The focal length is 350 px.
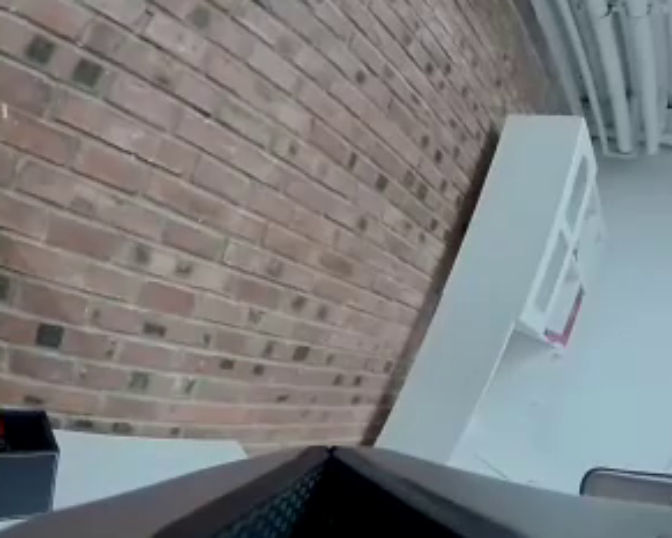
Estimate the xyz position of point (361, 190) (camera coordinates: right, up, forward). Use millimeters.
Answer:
(61, 190, 824)

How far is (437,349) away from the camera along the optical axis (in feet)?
3.333

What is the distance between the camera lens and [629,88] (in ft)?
4.786

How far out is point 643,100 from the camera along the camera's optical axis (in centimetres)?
126.8

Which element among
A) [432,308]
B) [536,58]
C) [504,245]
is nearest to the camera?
[504,245]

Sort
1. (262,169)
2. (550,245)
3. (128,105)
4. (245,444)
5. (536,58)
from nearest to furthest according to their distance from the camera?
(128,105) < (262,169) < (245,444) < (550,245) < (536,58)

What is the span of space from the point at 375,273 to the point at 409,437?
0.519m

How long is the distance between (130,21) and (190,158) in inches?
9.56

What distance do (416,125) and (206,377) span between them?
80.9 centimetres

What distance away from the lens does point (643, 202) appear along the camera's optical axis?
5.419ft

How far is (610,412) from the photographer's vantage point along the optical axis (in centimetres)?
145.2

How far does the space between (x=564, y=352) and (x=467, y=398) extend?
1118mm

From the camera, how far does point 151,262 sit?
0.559 meters

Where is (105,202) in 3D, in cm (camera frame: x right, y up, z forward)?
(-36.4, 10.7, 48.8)

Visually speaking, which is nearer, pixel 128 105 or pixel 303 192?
pixel 128 105

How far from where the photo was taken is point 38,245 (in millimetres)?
436

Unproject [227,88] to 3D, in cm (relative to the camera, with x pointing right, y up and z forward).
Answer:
(-19.1, 31.7, 55.9)

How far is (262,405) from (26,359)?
51.3 cm

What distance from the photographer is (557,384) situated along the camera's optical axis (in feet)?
5.057

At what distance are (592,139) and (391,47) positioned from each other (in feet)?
6.252

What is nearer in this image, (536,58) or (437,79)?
(437,79)

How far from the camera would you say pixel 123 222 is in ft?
1.689
